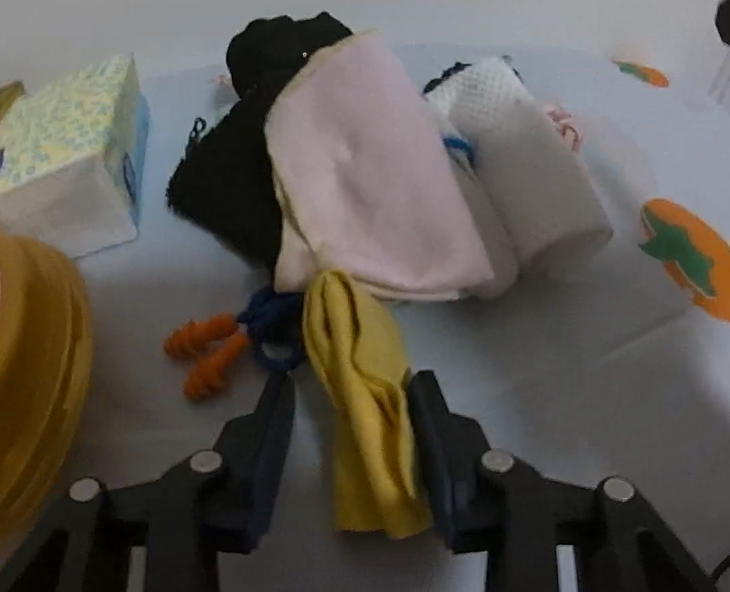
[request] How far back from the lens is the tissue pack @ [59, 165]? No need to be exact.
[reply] About 12 centimeters from the camera.
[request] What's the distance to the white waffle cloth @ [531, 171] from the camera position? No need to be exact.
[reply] I'd say 15 centimeters.
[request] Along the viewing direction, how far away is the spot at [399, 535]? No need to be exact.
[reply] Maybe 9 centimeters.
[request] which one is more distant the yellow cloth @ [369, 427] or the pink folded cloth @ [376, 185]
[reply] The pink folded cloth is the more distant one.
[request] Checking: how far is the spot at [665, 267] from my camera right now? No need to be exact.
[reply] I'd say 16 centimeters.
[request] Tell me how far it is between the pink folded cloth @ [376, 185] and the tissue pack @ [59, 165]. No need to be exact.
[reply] Around 12 centimeters, point to point.
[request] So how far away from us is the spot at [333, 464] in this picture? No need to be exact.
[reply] Maybe 11 centimeters.
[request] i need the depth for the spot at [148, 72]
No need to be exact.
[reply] Around 27 centimeters.
